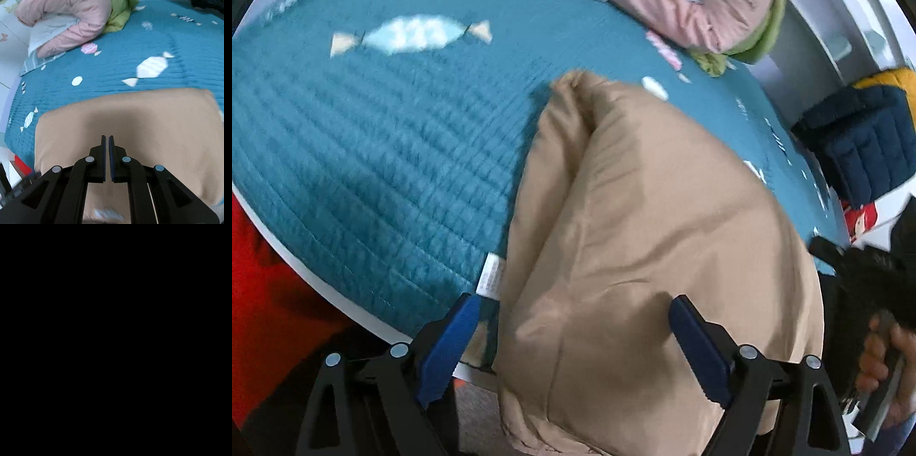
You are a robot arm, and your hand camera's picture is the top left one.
Q1. Straight-line distance, the spot at (61, 118) to the teal quilted bedspread at pixel (140, 43)?
A1. ~32 cm

Q2. What distance separates the teal quilted bedspread at pixel (140, 43) from the camera?
A2. ~29 cm

Q3. Is the teal quilt at pixel (122, 72) less than 20 cm away from where the picture was taken? True or false?
A3. false

Q4. Find the real distance, not the image one, between the spot at (119, 179) and the teal quilt at pixel (122, 72).
A4. ~26 cm

Q5. I need to know: is the spot at (66, 43) nearer the camera than the spot at (65, 127) is? True or false?
A5. false

